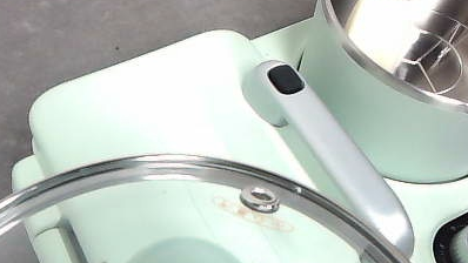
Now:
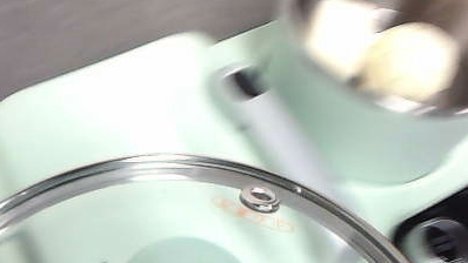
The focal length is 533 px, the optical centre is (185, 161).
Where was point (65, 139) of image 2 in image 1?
[104, 132]
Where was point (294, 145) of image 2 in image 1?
[334, 140]
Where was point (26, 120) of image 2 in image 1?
[67, 113]
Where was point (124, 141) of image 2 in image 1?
[162, 135]
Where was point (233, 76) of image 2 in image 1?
[272, 72]
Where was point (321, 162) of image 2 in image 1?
[361, 158]
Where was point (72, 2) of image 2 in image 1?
out of view
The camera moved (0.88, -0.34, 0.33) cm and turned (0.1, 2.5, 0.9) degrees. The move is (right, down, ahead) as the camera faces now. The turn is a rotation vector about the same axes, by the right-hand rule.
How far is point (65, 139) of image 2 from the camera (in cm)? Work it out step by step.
Same point in image 1: (104, 132)
Lens distortion: small
With the camera's turn undone = (104, 132) rotated by (-0.1, -2.5, -0.9) degrees = (80, 134)
Parallax in x = 80 - 65 = 15 px
Pixels from centre = 80 - 185 = -105 px
Depth = (focal length * move right - pixels from centre * move ahead) / parallax = (533 * 0.88 - (-105) * 0.33) / 15 = (469.04 - (-34.65)) / 15 = 503.69 / 15 = 33.6 cm
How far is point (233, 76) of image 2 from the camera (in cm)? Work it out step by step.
Same point in image 1: (272, 72)
Lens distortion: small
With the camera's turn undone = (272, 72) rotated by (-0.1, -2.5, -0.9) degrees = (247, 72)
Parallax in x = 247 - 233 = 14 px
Pixels from centre = 247 - 185 = 62 px
Depth = (focal length * move right - pixels from centre * move ahead) / parallax = (533 * 0.88 - 62 * 0.33) / 14 = (469.04 - 20.46) / 14 = 448.58 / 14 = 32.0 cm
